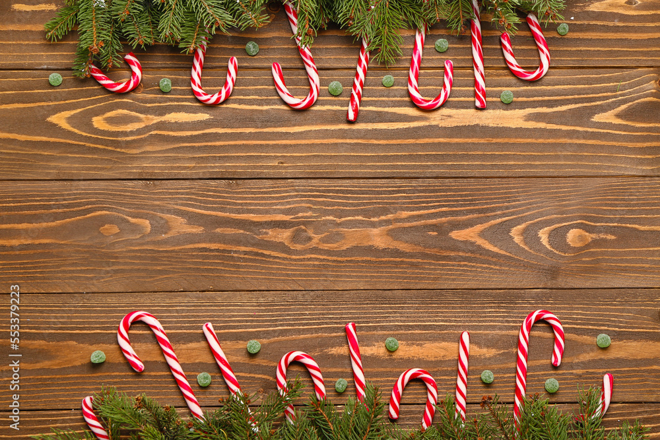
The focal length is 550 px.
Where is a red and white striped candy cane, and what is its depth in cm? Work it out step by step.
Pixel: (524, 353)
Endpoints: (513, 423), (549, 313)
Span in pixels = sqrt((549 - 513)**2 + (423 - 313)**2) = 116 px
Physical span ~ 12.5 cm
Depth = focal length * physical span / span in pixels = 550 * 12.5 / 116 = 59.3 cm
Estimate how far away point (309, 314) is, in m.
0.593
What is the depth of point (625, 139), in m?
0.611
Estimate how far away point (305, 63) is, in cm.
60.0
